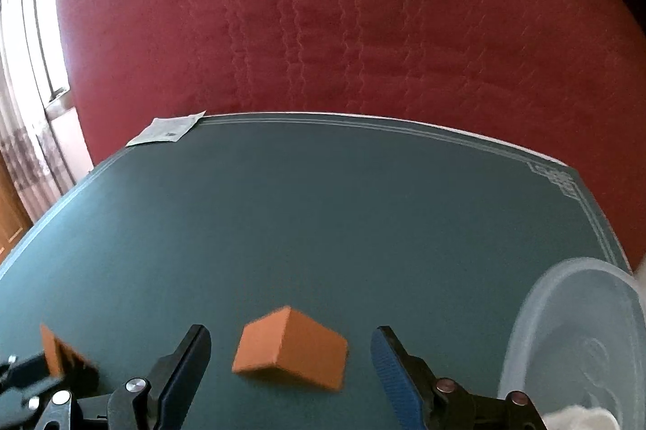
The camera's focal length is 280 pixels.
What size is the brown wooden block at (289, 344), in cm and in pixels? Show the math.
Actual size ~ 5.3 cm
Edges: (242, 336), (346, 354)
Size in pixels = sqrt((346 - 242)**2 + (354 - 336)**2) = 106 px
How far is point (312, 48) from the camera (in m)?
0.346
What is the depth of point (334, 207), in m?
0.219
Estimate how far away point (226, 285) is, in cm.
17.8
